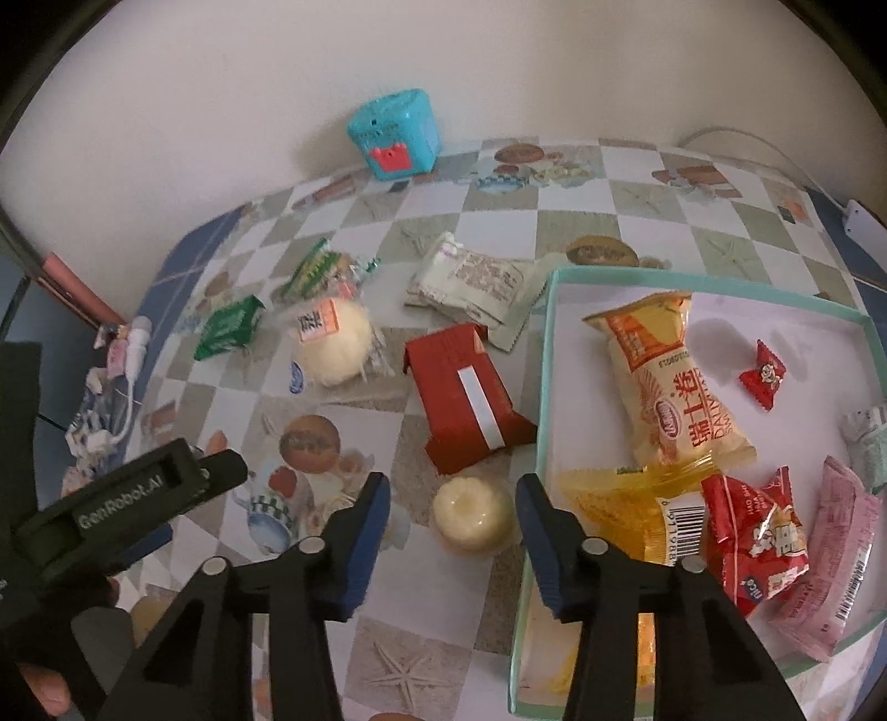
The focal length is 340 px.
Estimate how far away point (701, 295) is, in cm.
16.6
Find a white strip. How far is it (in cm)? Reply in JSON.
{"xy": [469, 379], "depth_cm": 17.3}
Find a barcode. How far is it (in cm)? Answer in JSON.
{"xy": [691, 517], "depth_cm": 10.0}
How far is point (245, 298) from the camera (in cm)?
26.7
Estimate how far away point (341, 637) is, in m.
0.154
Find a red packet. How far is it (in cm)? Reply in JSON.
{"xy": [472, 419], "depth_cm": 16.3}
